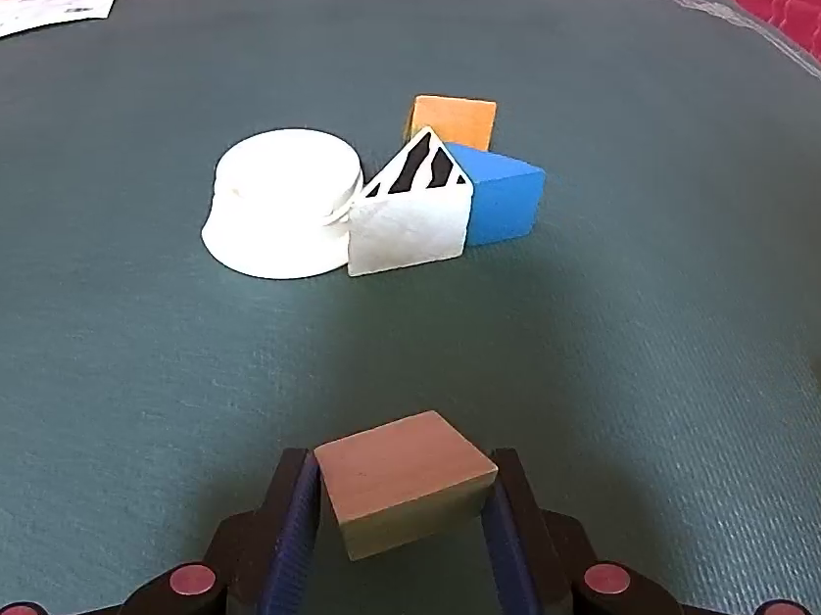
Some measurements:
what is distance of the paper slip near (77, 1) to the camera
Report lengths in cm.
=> 39.2
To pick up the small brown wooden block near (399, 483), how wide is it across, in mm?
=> 30
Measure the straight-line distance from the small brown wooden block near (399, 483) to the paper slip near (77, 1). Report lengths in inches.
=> 18.9
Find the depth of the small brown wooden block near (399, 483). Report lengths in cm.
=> 10.9
